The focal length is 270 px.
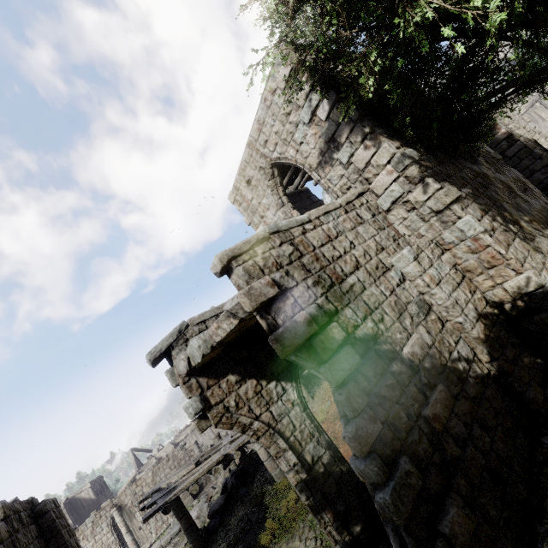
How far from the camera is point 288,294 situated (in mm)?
4746

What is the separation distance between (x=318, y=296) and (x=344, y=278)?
85 cm

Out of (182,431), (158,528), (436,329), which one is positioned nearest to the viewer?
(436,329)

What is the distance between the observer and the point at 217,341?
5.58m

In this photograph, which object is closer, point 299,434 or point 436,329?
point 436,329

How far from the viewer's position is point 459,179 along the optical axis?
7047 millimetres

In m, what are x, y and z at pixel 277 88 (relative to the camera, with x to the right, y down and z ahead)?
(0.11, -5.52, 8.16)

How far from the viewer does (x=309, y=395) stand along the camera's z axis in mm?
15383

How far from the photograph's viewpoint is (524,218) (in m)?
7.32

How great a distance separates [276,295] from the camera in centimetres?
455

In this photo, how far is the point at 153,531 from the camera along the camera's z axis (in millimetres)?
23219

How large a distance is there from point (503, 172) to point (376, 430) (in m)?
9.43

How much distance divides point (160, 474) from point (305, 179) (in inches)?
1133

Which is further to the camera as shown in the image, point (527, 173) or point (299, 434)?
point (527, 173)

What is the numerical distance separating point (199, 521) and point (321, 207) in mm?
17229

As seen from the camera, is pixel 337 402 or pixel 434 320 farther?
pixel 434 320

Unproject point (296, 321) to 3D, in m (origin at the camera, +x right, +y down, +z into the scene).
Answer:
(0.36, 0.76, 4.36)

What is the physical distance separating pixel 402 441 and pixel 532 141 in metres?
16.8

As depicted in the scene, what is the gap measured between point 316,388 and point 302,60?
16.2 metres

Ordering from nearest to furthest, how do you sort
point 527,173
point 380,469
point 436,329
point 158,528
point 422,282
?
point 380,469 → point 436,329 → point 422,282 → point 527,173 → point 158,528

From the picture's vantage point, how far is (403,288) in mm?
6000

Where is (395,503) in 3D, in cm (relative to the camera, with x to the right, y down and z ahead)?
(155, 294, 350)

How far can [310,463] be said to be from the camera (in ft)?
21.2
